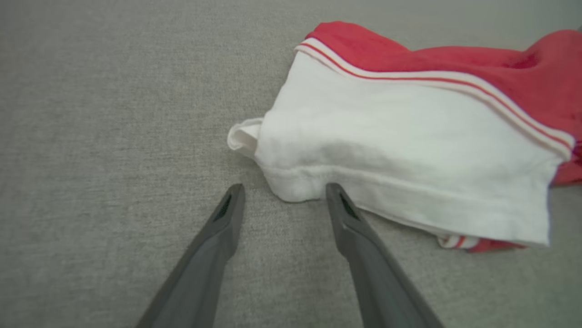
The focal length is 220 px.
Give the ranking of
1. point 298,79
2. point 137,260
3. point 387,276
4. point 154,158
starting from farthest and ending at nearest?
point 298,79 → point 154,158 → point 137,260 → point 387,276

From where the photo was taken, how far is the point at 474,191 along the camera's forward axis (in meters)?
0.097

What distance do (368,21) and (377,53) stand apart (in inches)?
5.45

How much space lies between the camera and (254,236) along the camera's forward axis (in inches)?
3.84

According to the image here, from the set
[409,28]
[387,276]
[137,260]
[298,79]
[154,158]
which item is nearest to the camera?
[387,276]

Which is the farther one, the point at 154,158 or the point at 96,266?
the point at 154,158

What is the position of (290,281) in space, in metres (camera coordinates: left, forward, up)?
(0.001, 0.092, -0.045)

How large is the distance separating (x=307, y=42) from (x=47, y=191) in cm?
16.3

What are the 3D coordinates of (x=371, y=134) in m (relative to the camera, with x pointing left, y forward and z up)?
(-0.033, 0.093, 0.017)

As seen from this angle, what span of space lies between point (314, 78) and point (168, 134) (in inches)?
3.46

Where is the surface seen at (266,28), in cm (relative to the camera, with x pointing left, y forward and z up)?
(2.2, 19.4, 12.8)

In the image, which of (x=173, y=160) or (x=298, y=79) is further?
(x=298, y=79)

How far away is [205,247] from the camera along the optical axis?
2.83 inches

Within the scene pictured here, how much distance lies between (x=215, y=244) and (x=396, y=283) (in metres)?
0.056

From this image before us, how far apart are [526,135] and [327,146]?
0.331ft

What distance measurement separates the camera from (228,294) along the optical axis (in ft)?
0.280

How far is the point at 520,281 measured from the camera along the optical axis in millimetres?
114

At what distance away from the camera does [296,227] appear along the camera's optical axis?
0.337 feet

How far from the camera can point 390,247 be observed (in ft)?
0.354

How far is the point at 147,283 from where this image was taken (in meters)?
0.081

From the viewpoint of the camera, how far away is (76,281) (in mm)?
77

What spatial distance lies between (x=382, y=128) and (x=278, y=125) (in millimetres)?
45

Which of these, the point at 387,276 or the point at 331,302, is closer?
the point at 387,276
